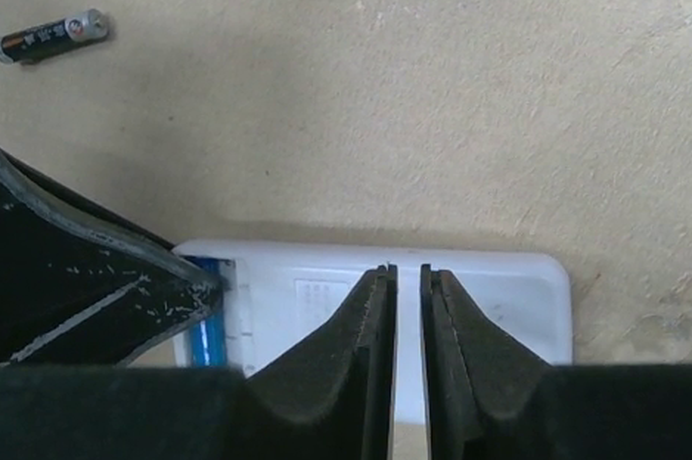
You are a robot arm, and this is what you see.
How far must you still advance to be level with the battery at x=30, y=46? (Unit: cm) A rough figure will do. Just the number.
10
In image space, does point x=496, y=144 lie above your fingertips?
yes
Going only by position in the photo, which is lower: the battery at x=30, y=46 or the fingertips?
the fingertips
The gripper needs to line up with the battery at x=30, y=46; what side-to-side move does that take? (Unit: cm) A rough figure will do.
13 left
